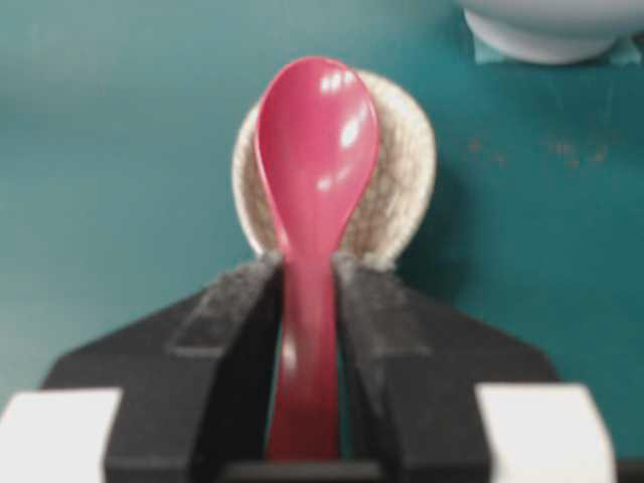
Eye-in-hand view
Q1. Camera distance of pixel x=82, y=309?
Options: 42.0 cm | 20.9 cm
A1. 20.9 cm

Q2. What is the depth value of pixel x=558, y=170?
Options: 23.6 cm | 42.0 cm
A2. 23.6 cm

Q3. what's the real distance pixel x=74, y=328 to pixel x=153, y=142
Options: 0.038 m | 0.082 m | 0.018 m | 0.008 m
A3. 0.082 m

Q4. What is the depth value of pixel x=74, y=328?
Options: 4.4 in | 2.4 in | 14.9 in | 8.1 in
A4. 8.1 in

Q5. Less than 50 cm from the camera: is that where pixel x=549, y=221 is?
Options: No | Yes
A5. Yes

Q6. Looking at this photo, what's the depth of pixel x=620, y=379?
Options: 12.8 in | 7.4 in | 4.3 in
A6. 7.4 in

